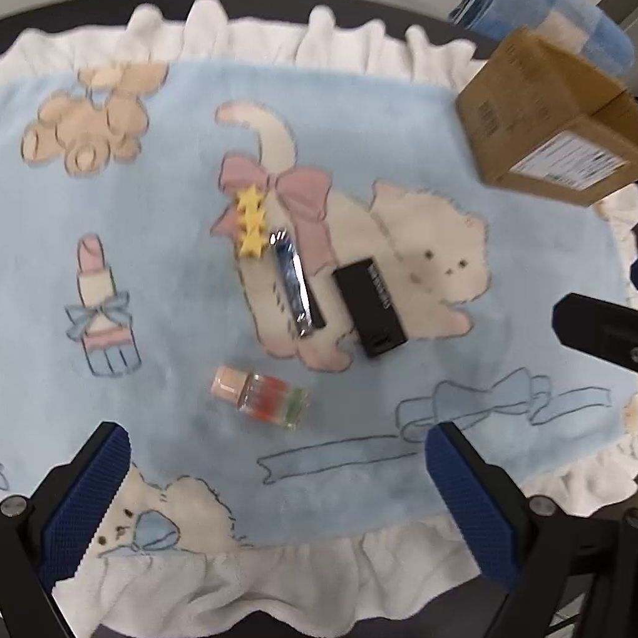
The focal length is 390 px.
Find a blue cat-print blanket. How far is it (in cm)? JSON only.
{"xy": [100, 288], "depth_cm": 21.8}
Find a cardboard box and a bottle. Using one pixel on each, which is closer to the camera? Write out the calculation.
Cardboard box: pixel (552, 127), depth ≈ 19.6 cm
Bottle: pixel (267, 399), depth ≈ 22.0 cm
Compare the depths: 19.6 < 22.0
Closer to the camera: cardboard box
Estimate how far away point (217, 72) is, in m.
0.263
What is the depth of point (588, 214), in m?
0.314
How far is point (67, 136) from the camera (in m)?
0.231
